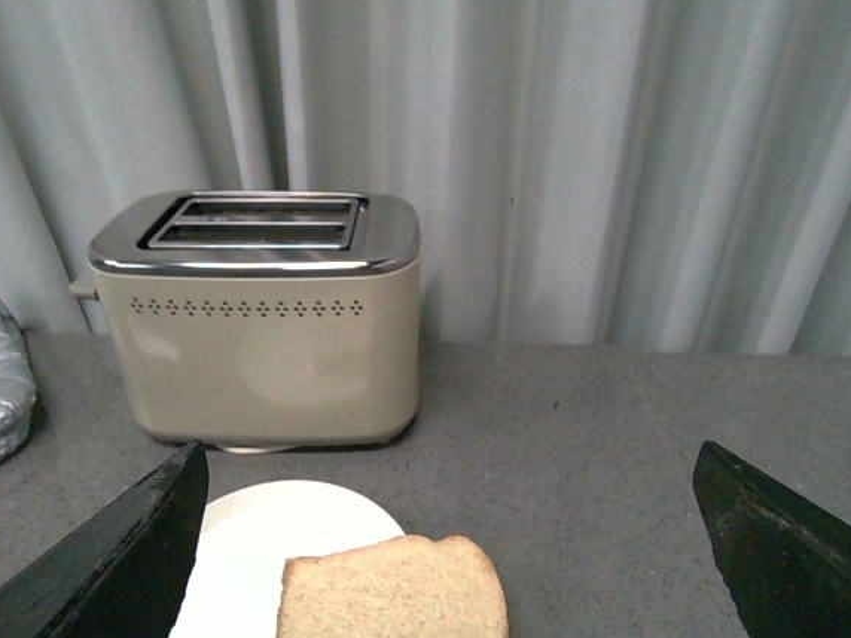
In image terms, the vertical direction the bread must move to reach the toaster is up.
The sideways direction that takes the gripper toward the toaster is left.
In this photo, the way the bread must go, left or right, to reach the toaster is left.
